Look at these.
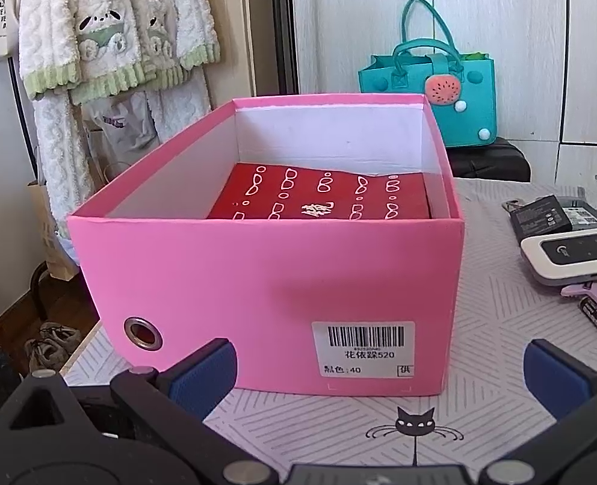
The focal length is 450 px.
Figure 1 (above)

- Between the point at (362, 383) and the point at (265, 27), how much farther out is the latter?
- About 1028 mm.
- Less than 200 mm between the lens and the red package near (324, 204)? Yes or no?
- No.
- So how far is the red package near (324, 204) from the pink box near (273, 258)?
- About 222 mm.
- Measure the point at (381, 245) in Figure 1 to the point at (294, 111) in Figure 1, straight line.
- About 292 mm.
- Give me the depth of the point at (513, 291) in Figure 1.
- About 307 mm.
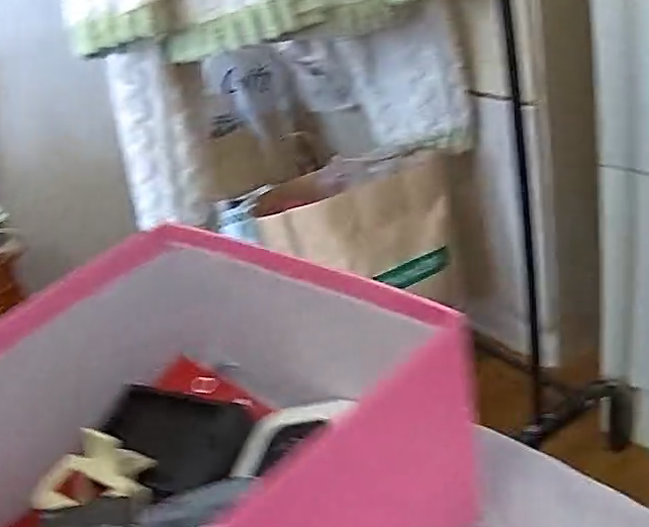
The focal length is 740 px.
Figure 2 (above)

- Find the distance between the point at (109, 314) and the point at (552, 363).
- About 1170 mm.
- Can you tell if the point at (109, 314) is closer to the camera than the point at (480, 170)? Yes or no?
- Yes.
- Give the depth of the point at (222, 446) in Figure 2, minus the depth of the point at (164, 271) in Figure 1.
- 138 mm.
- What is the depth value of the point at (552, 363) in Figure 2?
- About 1415 mm.
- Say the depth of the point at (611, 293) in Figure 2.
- About 1116 mm.
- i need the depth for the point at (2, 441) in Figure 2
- About 365 mm.
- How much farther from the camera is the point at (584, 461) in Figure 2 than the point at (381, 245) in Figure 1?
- 1032 mm.
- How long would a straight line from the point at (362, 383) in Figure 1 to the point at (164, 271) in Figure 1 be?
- About 120 mm.
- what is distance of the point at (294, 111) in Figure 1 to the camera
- About 444 mm.
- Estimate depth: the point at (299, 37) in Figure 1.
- About 1083 mm.
